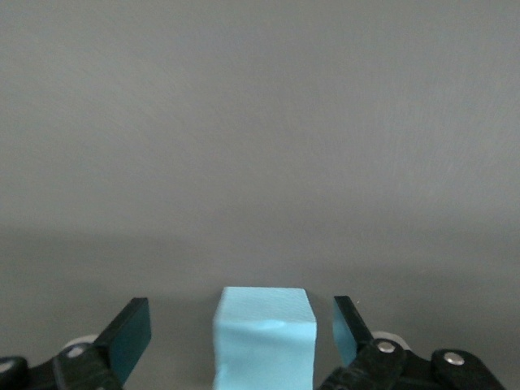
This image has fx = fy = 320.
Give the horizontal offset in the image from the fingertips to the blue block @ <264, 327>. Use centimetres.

right: 1.1 centimetres

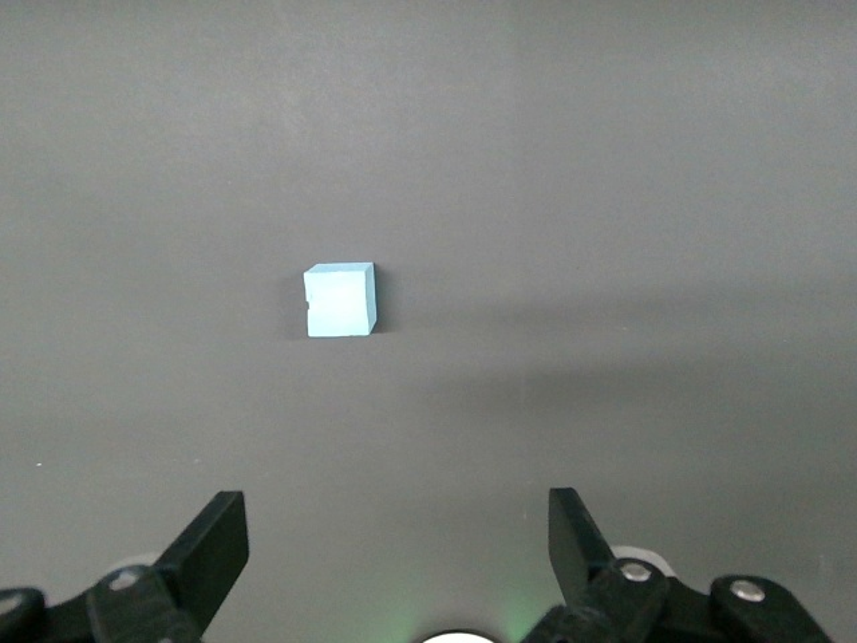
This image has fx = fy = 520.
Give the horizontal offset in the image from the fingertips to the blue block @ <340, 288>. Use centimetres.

left: 7.6 centimetres

